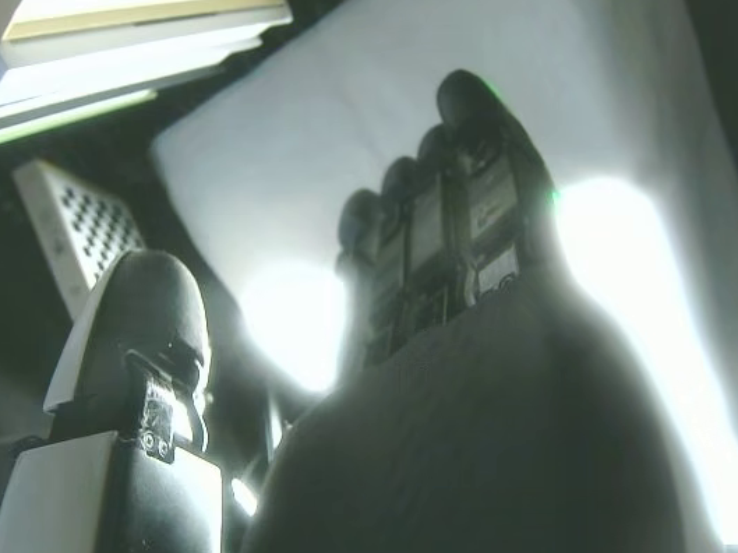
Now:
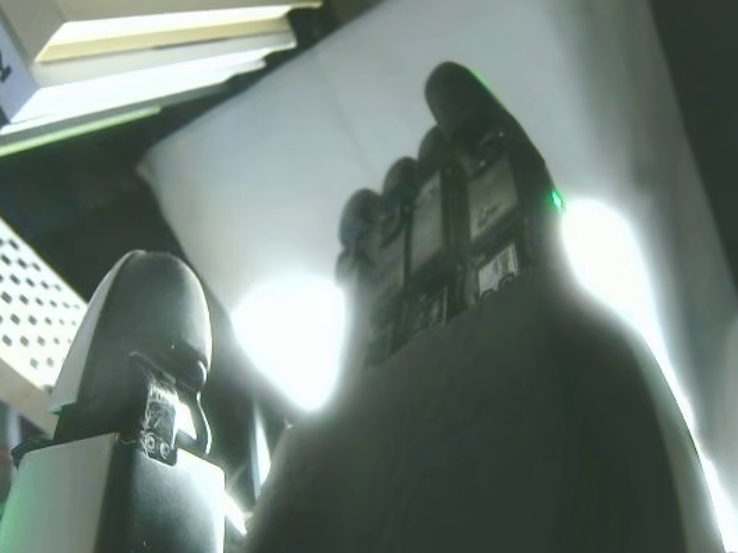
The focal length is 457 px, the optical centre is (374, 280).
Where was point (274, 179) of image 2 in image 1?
[278, 165]
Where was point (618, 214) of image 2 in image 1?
[641, 194]
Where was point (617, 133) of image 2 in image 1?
[640, 106]
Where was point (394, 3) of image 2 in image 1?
out of view
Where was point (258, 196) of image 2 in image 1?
[263, 183]
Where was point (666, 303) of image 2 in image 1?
[693, 289]
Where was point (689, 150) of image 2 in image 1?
[718, 123]
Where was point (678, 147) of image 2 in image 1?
[706, 120]
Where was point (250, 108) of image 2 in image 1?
[252, 91]
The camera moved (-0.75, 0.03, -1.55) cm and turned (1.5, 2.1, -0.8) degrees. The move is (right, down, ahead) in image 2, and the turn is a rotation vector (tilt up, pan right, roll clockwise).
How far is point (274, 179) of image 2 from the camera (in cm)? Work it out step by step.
Match in image 1: (278, 165)
Lens distortion: small
Without the rotation = (278, 165) rotated by (-1.5, -2.1, 0.8) degrees = (263, 175)
Shift in x = 263 - 274 = -11 px
Pixels from centre = 263 - 374 = -111 px
Depth = (focal length * move right - pixels from centre * move ahead) / shift = (457 * (-0.75) - (-111) * (-1.55)) / (-11) = (-342.75 - 172.05) / (-11) = -514.8 / (-11) = 46.8 cm
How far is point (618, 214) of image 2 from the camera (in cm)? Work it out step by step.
Match in image 1: (641, 194)
Lens distortion: small
Without the rotation = (641, 194) rotated by (-1.5, -2.1, 0.8) degrees = (619, 211)
Shift in y = 211 - 214 = -3 px, too small to triangulate
Depth ≈ 33.7 cm
